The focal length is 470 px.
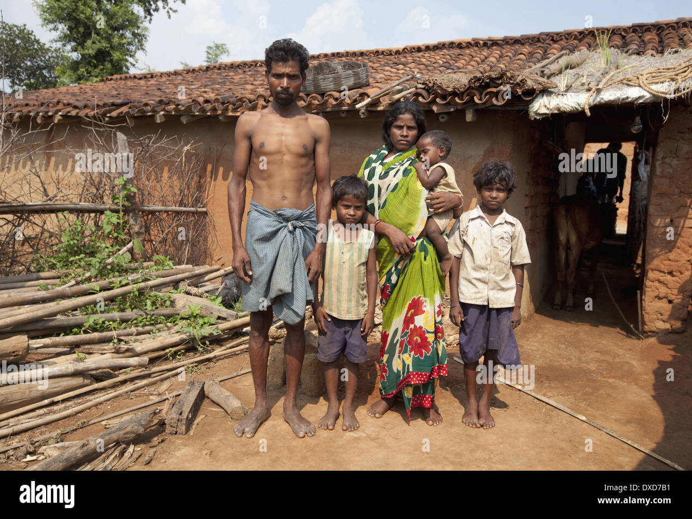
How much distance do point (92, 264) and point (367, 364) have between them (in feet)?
9.90

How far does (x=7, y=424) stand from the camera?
2949 millimetres

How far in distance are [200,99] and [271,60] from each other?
4.27m

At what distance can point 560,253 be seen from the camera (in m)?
6.73

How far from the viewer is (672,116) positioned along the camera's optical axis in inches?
193

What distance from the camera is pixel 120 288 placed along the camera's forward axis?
4570mm

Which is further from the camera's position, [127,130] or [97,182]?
[127,130]

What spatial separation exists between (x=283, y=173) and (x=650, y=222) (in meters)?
4.28

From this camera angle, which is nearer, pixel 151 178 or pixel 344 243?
pixel 344 243

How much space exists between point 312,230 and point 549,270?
550cm

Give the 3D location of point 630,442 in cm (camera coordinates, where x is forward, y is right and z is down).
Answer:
(300, 181, 117)

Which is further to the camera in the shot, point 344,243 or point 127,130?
point 127,130

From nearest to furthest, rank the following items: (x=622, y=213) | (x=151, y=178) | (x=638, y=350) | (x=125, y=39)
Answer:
(x=638, y=350), (x=151, y=178), (x=125, y=39), (x=622, y=213)

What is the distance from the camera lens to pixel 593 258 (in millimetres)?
7249

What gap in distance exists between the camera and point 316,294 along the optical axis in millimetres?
3047

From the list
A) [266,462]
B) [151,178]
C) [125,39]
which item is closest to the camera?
[266,462]

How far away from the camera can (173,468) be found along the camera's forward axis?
101 inches

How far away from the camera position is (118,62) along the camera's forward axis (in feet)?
51.5

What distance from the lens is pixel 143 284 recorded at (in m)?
4.76

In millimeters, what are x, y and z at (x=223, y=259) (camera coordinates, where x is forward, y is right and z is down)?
(7098, -1844, -4)

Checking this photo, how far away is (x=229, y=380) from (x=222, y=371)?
0.27 metres

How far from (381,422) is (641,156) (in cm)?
940

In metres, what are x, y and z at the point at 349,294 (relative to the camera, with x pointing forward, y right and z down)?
(3.01, 0.02, 0.22)
